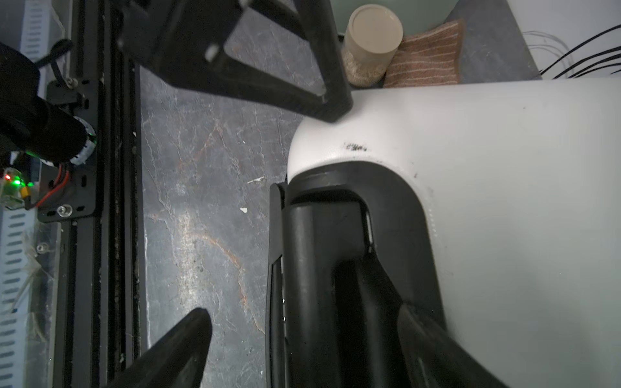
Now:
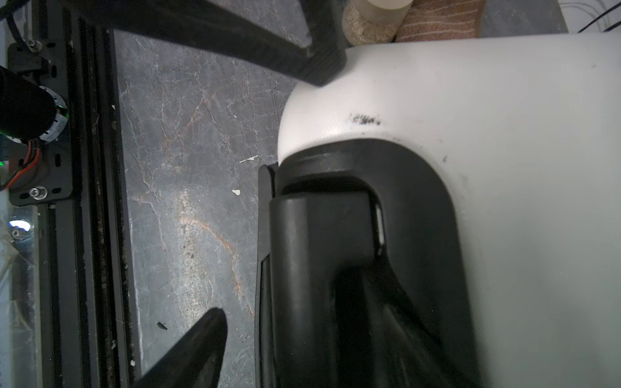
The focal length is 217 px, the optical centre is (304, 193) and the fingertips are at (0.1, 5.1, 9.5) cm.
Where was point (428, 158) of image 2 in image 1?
[403, 175]
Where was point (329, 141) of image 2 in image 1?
[328, 163]
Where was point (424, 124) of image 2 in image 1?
[401, 150]
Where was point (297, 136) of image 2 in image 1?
[304, 159]
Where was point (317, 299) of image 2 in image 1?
[320, 284]
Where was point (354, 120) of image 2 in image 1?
[347, 147]
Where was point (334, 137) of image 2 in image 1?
[332, 160]
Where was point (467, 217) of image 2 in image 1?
[433, 219]
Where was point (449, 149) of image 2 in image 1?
[419, 169]
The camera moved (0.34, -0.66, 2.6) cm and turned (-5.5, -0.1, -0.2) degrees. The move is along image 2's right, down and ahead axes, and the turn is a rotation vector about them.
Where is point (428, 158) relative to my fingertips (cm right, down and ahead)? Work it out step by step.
In image 1: (403, 175)
Lens distortion: small
With the camera's turn undone = (403, 175) rotated by (5.5, 0.1, 0.2) degrees = (405, 154)
Disparity in x = 405 - 428 = -23 px
Pixels from centre = 405 - 304 = 101 px
Depth = (focal length * move right - pixels from centre * move ahead) / disparity = (217 * 0.34 - 101 * 2.6) / (-23) = (73.78 - 262.6) / (-23) = -188.82 / (-23) = 8.2 cm
Right of the camera = (x - centre x) * depth / focal length = (428 - 304) * 8.2 / 217 = 4.7 cm
Down from the camera = (y - centre y) * depth / focal length = (158 - 193) * 8.2 / 217 = -1.3 cm
From the fingertips = (right, down, depth) - fingertips = (4.7, -1.3, 8.2) - (0.1, 5.1, 9.5) = (4.6, -6.4, -1.3) cm
Would the fingertips close on that exact spot? no
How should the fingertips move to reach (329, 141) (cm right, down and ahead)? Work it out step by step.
In image 1: (328, 163)
Lens distortion: small
With the camera's turn undone = (328, 163) rotated by (5.5, 0.1, 0.2) degrees = (329, 141)
Disparity in x = 329 - 329 = 0 px, too small to triangulate
Depth: about 8.1 cm
Right of the camera: about 0.9 cm
Down from the camera: about -1.8 cm
From the fingertips = (right, down, depth) - fingertips = (0.9, -1.8, 8.1) - (0.1, 5.1, 9.5) = (0.8, -6.9, -1.4) cm
Would the fingertips close on that exact spot? no
